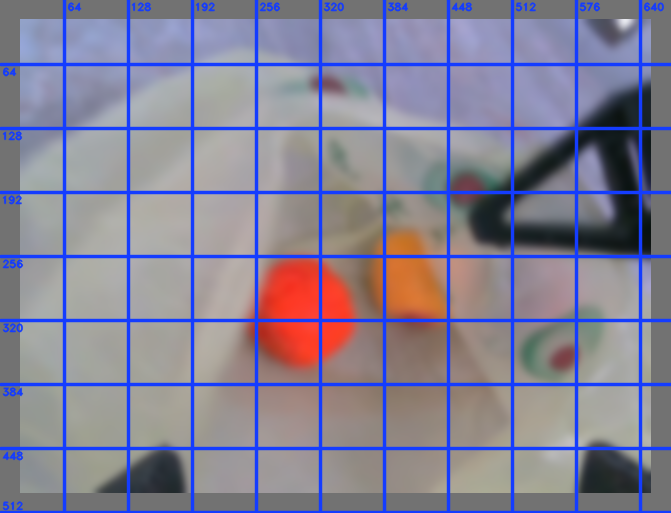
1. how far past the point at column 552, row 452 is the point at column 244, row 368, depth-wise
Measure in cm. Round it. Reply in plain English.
Just about 8 cm.
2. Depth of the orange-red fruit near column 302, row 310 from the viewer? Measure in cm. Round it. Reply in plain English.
30 cm, roughly.
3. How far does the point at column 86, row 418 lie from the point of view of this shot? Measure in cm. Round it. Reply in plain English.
It's roughly 28 cm from the lens.
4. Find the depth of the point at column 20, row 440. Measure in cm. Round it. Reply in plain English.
27 cm from the camera.
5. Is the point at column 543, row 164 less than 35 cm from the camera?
yep
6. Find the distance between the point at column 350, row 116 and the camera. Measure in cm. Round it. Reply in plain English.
The camera is 23 cm from the point at column 350, row 116.
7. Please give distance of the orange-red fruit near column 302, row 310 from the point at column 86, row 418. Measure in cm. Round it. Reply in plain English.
12 cm
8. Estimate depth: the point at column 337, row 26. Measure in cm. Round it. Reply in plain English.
Close to 53 cm.
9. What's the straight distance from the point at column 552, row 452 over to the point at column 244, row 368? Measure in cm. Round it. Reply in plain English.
It comes to 17 cm.
